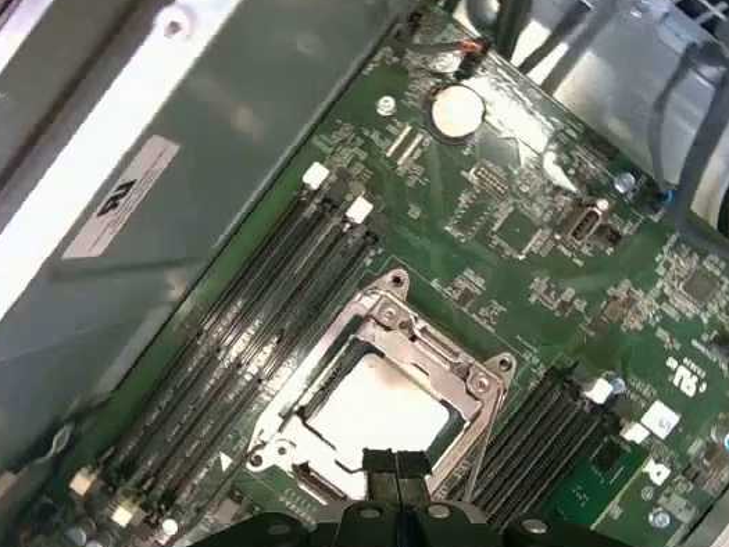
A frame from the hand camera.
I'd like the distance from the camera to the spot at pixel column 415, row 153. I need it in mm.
roughly 222 millimeters
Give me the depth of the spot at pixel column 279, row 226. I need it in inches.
roughly 8.7 inches
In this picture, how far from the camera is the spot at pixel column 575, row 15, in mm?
roughly 234 millimeters
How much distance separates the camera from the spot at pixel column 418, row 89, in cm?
roughly 22.0 centimeters
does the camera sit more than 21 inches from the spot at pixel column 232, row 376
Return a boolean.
false
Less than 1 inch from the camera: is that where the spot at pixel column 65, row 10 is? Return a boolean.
false
